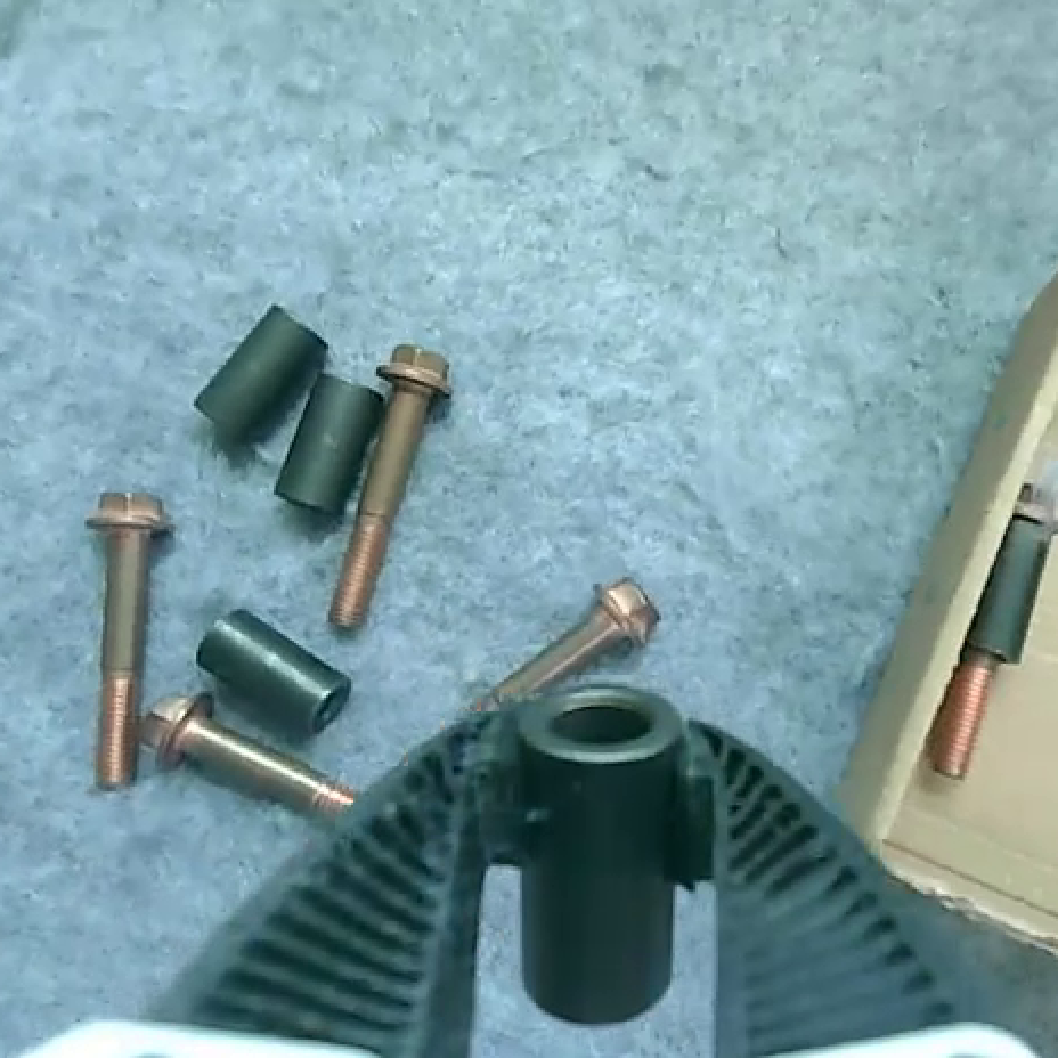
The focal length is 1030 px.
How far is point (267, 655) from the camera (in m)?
0.253
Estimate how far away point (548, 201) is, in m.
0.288
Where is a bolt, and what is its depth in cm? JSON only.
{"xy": [128, 518], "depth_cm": 25.8}
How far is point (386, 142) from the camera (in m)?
0.292
